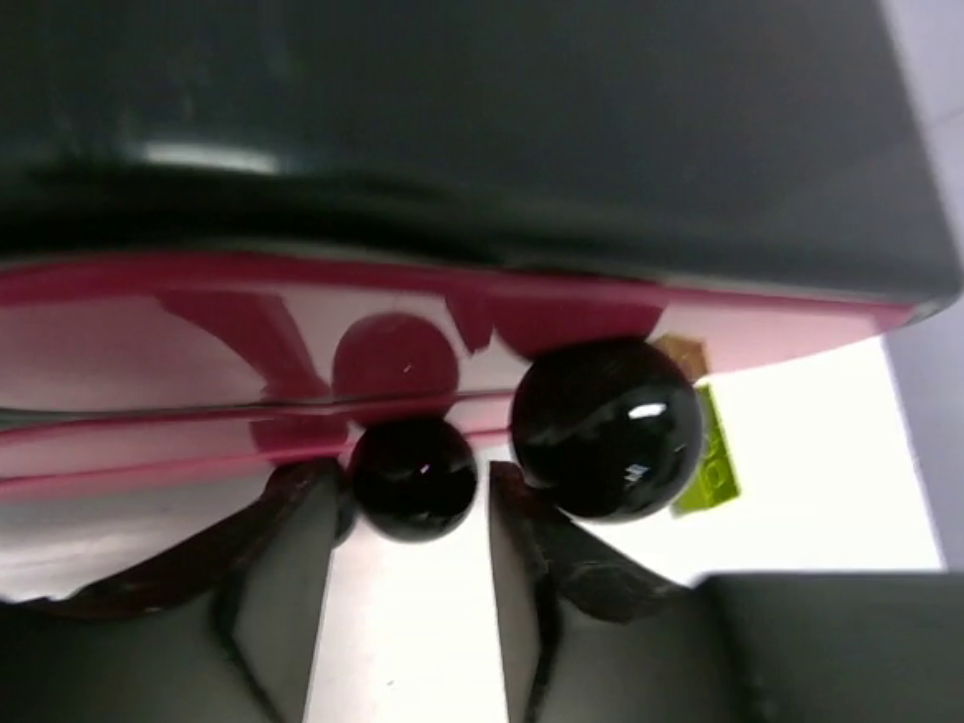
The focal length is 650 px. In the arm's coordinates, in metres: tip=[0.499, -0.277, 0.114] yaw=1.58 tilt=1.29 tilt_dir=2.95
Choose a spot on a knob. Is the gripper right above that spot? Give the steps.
Knob: at (607, 429)
Where the gripper would land: (409, 474)
Error right in the image ≈ -0.008 m (as if seen from straight overhead; perspective puts the point's pixel right of the landing spot)
Error up in the image ≈ -0.007 m (as if seen from straight overhead; perspective puts the point's pixel above the landing spot)
Image right, in the arm's axes = (cos(yaw), sin(yaw)) = (cos(1.58), sin(1.58)) = (-0.009, 1.000)
Image up, in the arm's axes = (-sin(yaw), cos(yaw)) = (-1.000, -0.009)
Move = error right · image right + error up · image up = -0.008 · (-0.009, 1.000) + (-0.007) · (-1.000, -0.009) = (0.007, -0.008) m
Target = tip + move = (0.499, -0.277) + (0.007, -0.008) = (0.506, -0.285) m
Distance to move = √(0.007² + (-0.008)²) = 0.011 m
Lined up (within 0.02 m)? 0.011 < 0.02, so yes
